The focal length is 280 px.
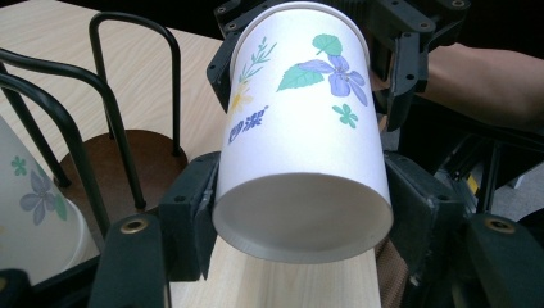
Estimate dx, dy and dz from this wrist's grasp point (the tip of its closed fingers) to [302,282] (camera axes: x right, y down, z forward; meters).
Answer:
(0.013, 0.092, 0.098)

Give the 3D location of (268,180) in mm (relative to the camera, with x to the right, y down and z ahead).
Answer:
(0, 6, 62)

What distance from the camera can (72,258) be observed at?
14.0 cm

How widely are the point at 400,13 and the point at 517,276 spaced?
0.123m

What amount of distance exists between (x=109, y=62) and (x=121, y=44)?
6.4cm

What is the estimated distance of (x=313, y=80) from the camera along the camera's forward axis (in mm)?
74

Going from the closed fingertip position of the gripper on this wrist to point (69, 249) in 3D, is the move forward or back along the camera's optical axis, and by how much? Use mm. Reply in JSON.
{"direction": "forward", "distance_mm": 26}

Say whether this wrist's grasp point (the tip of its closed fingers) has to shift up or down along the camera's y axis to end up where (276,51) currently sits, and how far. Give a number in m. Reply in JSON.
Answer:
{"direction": "up", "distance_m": 0.038}

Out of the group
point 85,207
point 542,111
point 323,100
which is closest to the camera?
point 323,100

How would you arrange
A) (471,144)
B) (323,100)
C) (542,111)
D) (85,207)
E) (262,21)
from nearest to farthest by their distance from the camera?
(323,100)
(262,21)
(85,207)
(542,111)
(471,144)

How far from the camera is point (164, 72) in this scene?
1.307 ft

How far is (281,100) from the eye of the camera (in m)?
0.071

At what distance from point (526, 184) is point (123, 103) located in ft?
6.082

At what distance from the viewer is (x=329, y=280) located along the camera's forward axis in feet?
0.706

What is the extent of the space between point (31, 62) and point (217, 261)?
0.545 feet

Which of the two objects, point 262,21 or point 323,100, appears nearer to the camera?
point 323,100

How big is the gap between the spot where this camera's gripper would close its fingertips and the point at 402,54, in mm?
64

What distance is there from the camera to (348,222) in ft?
0.246

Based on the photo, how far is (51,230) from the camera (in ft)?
0.413

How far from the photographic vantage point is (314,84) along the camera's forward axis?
0.073 metres

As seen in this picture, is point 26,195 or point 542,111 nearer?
point 26,195

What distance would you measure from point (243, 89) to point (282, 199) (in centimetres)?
3.7

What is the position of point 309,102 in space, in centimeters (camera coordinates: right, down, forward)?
(1.0, -1.3, 6.9)

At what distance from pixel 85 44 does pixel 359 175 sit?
0.494 metres

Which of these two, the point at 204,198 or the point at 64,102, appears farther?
the point at 64,102

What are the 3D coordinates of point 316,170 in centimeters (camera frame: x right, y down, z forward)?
(1.0, 0.3, 5.8)

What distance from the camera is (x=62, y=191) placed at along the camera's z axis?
0.217m
